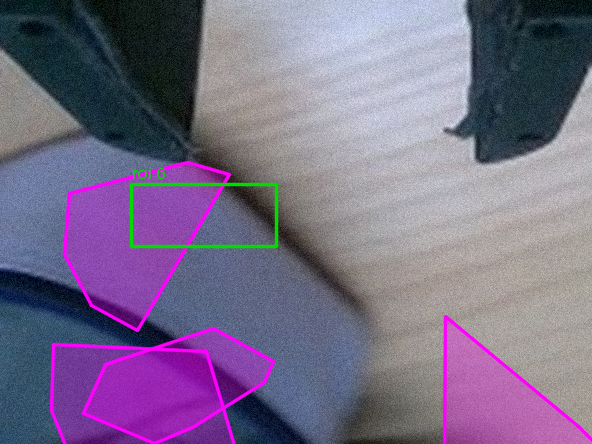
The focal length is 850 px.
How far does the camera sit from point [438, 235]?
19.1 cm.

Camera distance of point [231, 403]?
16.9 cm.

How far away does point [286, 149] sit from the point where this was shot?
18.3 cm.

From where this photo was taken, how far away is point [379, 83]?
16.6 cm.

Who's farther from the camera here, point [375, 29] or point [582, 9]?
Point [375, 29].

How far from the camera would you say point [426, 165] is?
17.7 cm.

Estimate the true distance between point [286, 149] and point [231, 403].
5.3 cm.

